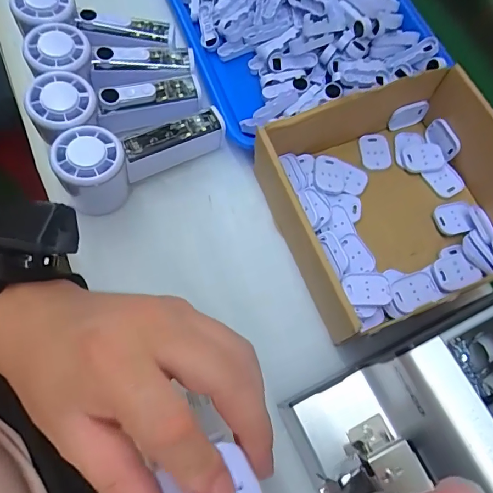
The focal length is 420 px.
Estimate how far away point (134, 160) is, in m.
0.356
